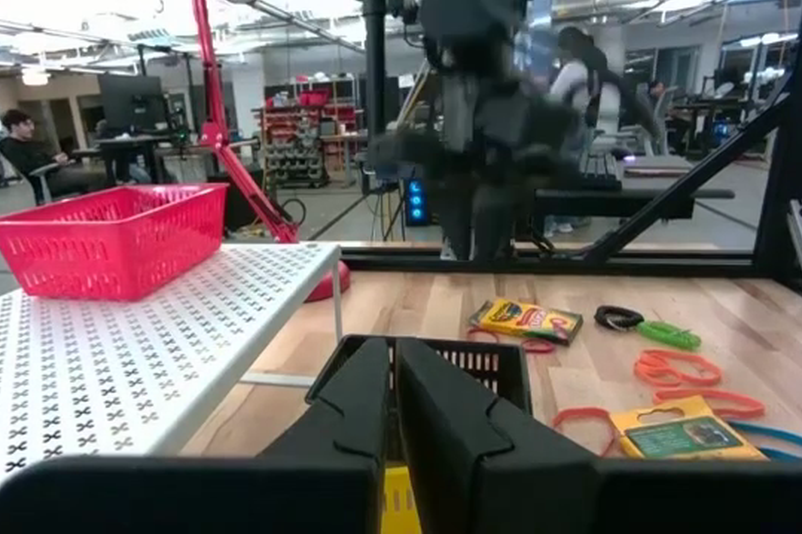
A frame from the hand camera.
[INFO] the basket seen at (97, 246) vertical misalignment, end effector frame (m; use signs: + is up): -0.03
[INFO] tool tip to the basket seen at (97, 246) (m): 0.26
